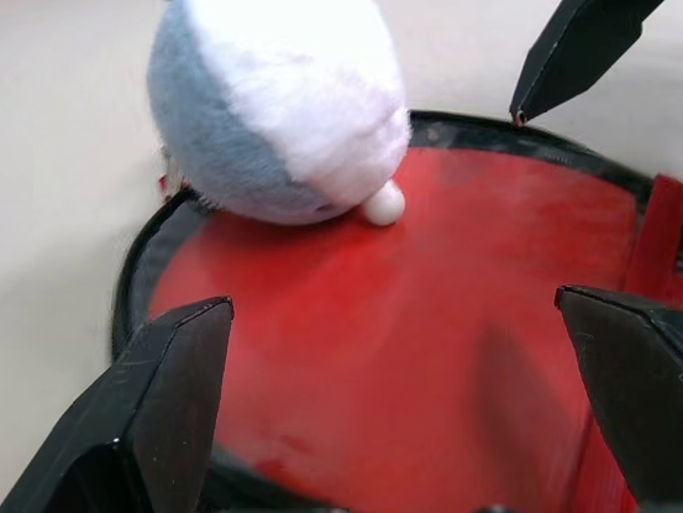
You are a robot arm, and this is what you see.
**Question:** Give the depth of pixel (635,198) relative to the camera. (Unit: cm)
**Answer:** approx. 16.3 cm

**Question:** How far is pixel (379,218) from me, looking through this camera? (Unit: cm)
**Answer:** approx. 15.9 cm

**Question:** how far away is pixel (126,507) from the camera in this shot
(Unit: cm)
**Answer:** approx. 6.1 cm

**Question:** Give me the range from the camera to pixel (235,50). (Unit: cm)
**Answer:** approx. 12.2 cm

**Question:** Guess how far pixel (393,258) is from the lens. (Unit: cm)
**Answer:** approx. 15.0 cm

**Question:** Estimate the camera's range to pixel (151,282). (Unit: cm)
**Answer:** approx. 14.2 cm

